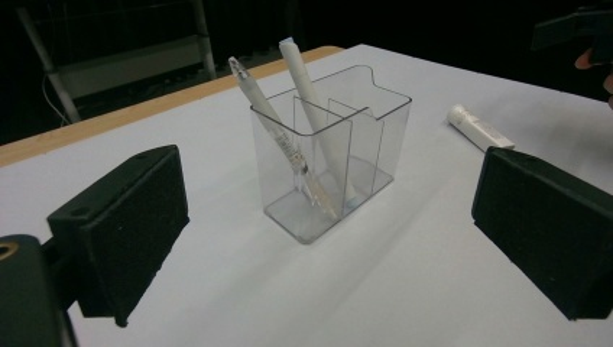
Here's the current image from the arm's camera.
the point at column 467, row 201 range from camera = 28.8 centimetres
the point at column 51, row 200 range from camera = 29.1 centimetres
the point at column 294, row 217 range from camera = 24.5 centimetres
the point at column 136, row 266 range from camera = 6.6 centimetres
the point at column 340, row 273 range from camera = 22.8 centimetres
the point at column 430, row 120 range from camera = 41.4 centimetres
